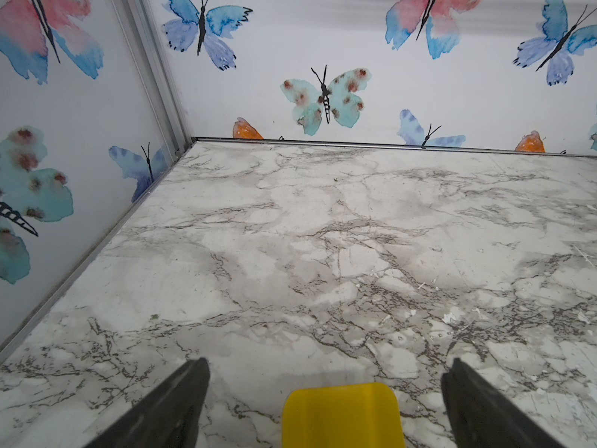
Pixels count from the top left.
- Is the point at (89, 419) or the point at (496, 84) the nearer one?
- Should be the point at (89, 419).
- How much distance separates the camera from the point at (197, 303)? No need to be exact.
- 23 centimetres from the camera.
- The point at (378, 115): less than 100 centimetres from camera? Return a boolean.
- true
